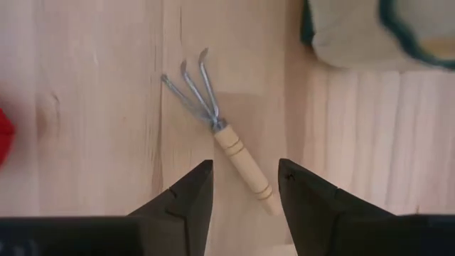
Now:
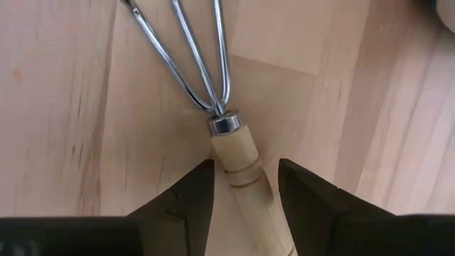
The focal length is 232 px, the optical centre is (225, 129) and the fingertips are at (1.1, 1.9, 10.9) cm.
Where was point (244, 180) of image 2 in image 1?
[233, 152]
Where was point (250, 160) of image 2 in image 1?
[234, 142]
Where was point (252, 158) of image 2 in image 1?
[235, 140]
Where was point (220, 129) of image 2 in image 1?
[217, 129]
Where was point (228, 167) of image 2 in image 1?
[223, 146]
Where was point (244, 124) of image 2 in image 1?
[229, 124]
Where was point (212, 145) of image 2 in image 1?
[214, 138]
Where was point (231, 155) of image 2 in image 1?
[224, 141]
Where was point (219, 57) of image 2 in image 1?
[209, 96]
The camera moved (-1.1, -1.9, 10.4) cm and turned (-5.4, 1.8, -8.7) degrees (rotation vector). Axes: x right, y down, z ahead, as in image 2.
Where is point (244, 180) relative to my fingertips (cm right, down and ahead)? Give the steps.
Match in image 1: (233, 152)
Lens distortion: small
Without the rotation = (233, 152) rotated by (5.4, -1.8, 8.7) degrees = (224, 131)
Disparity in y = 131 - 180 = -49 px
Pixels from centre = 131 - 129 = 2 px
Depth = (focal length × move down - pixels from centre × move ahead) / disparity = (232 × (-1.9) - 2 × 10.4) / (-49) = (-440.8 - 20.8) / (-49) = -461.6 / (-49) = 9.4 cm
Right of the camera = (x - centre x) × depth / focal length = (244 - 225) × 9.4 / 232 = 0.8 cm
Down from the camera = (y - centre y) × depth / focal length = (180 - 129) × 9.4 / 232 = 2.1 cm
Offset = (right, down, depth) - fingertips = (0.8, 2.1, 9.4) - (1.1, 1.9, 10.9) = (-0.3, 0.2, -1.5) cm
Between the fingers? yes
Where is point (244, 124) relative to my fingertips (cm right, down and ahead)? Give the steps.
Match in image 1: (229, 124)
Lens distortion: small, but there's too little parallax to triangulate reliably
Depth ≈ 10.1 cm
Right of the camera = (x - centre x) × depth / focal length = (244 - 225) × 10.1 / 232 = 0.8 cm
Down from the camera = (y - centre y) × depth / focal length = (124 - 129) × 10.1 / 232 = -0.2 cm
Offset = (right, down, depth) - fingertips = (0.8, -0.2, 10.1) - (1.1, 1.9, 10.9) = (-0.3, -2.1, -0.8) cm
Between the fingers? no
